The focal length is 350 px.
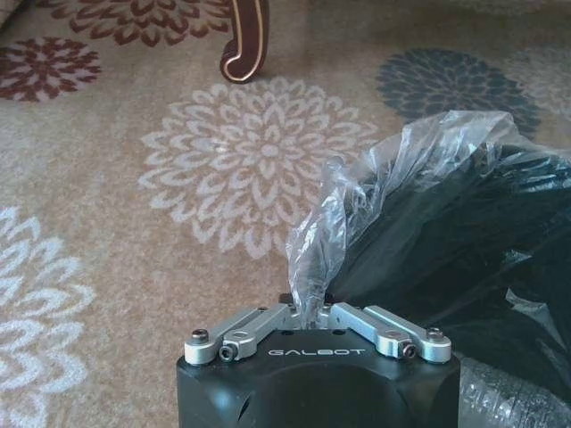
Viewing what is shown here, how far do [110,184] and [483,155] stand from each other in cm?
54.1

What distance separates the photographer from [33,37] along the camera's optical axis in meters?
0.752

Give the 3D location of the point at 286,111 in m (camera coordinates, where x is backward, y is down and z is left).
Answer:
(-0.704, -0.214, 0.001)

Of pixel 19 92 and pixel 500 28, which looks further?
pixel 500 28

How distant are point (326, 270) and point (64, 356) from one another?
40.2 centimetres

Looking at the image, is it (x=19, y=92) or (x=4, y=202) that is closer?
(x=4, y=202)

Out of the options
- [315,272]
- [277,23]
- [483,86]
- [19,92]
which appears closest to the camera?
[315,272]

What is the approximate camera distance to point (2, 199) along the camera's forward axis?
52.7cm

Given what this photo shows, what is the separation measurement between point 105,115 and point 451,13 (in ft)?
3.226

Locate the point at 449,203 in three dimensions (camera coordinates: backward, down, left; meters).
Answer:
(-0.201, -0.009, -0.093)

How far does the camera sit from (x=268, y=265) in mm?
513

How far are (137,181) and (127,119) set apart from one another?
15.5 centimetres

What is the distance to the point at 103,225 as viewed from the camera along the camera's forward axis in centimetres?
52.1

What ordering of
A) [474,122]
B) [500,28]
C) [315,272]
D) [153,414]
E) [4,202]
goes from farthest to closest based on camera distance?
[500,28], [4,202], [153,414], [474,122], [315,272]

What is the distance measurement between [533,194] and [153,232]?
0.471 m

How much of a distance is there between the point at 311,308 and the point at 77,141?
60.2 cm

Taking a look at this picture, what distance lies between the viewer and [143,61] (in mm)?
747

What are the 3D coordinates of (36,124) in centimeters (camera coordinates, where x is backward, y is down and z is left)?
(-61.8, -16.7, 44.5)

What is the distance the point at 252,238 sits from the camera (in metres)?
0.535

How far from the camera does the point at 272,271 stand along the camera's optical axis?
20.02 inches

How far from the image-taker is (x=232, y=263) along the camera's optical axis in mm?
509

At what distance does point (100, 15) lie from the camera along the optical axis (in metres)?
0.825

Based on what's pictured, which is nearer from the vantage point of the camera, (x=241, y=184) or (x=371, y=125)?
(x=241, y=184)
